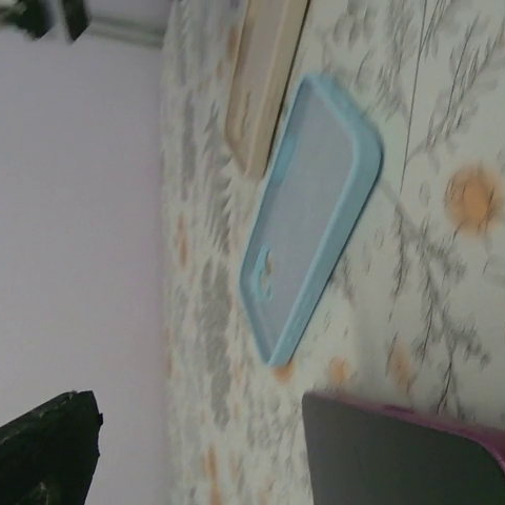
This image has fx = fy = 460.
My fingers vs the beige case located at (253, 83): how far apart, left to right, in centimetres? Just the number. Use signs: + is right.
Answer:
-3.9
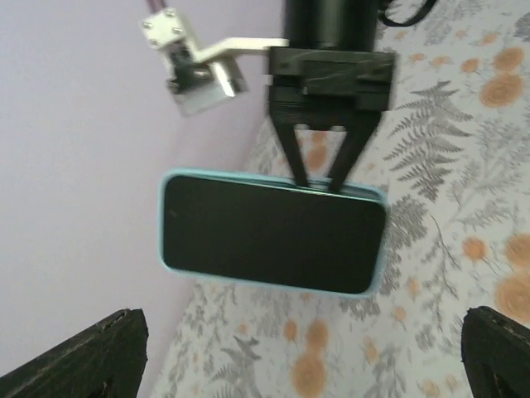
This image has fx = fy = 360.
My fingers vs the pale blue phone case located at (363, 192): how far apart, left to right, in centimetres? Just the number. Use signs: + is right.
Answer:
+4.0
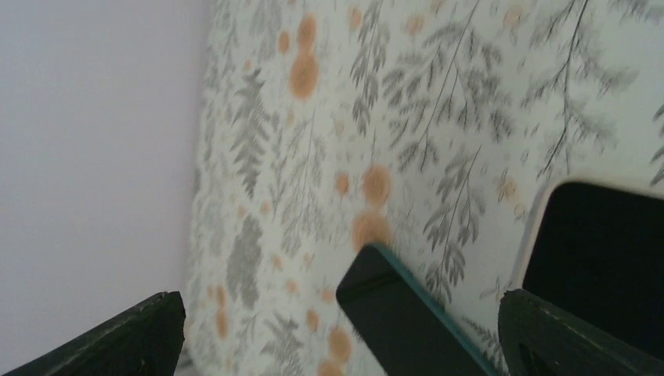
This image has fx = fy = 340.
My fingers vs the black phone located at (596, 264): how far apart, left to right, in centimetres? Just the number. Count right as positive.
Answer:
+11.9
